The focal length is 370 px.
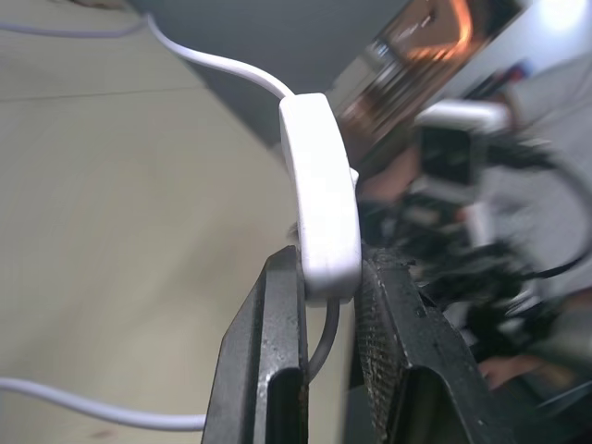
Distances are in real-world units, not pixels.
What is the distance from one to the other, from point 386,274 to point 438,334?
0.02 metres

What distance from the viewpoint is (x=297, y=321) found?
6.8 centimetres

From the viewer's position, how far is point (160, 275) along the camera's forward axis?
269mm

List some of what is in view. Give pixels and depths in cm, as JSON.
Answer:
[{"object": "small white oblong plastic switch", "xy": [321, 199], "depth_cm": 8.8}]

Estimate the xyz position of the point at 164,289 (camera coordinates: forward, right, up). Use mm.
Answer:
(263, -95, -48)

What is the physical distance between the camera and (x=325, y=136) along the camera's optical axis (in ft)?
0.32

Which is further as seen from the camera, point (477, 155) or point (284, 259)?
point (477, 155)

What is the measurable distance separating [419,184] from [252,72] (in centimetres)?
15.3

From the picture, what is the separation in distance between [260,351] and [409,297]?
31 mm

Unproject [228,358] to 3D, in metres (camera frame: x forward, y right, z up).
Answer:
(0.065, -0.012, -0.024)

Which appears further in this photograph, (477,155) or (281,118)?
(477,155)

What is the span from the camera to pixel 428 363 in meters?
0.06

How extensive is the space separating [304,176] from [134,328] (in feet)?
0.62

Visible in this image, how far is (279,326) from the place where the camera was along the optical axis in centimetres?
6.7

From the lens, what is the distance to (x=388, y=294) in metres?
0.07

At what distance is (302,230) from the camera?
0.286ft

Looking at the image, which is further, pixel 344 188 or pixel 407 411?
pixel 344 188

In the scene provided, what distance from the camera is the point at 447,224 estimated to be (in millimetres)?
238
